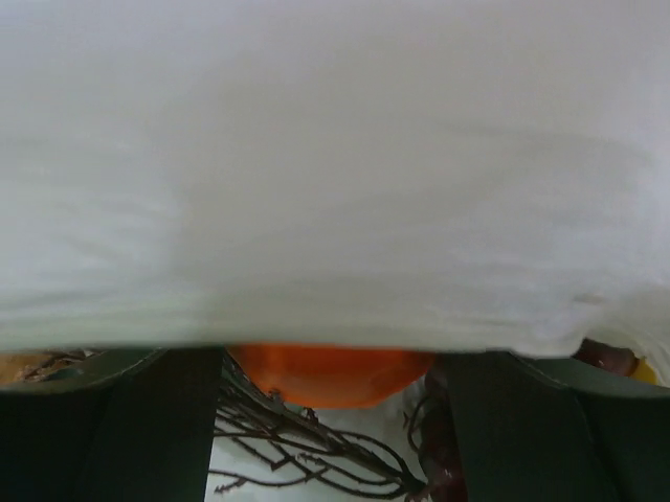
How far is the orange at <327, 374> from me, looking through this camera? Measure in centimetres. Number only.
11.7
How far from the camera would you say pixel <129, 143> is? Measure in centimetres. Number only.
14.1
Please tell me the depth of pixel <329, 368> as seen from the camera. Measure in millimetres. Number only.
117
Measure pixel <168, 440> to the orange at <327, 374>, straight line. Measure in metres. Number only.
0.044
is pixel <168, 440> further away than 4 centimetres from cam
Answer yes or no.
yes
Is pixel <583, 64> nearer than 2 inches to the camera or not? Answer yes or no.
no
